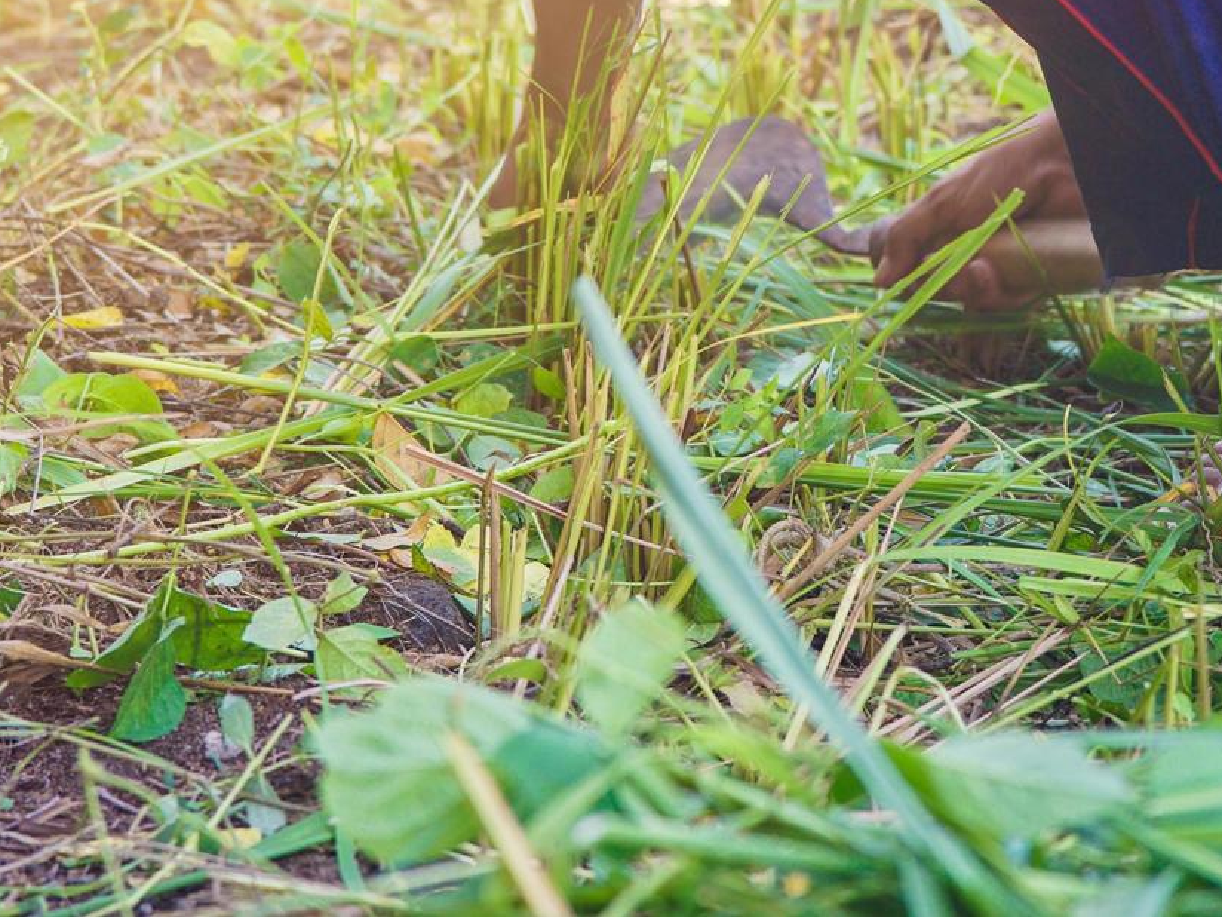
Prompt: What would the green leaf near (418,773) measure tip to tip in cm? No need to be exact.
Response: 11

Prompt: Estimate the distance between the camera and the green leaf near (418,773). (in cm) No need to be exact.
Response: 110

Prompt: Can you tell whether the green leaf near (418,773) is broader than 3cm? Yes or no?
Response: yes

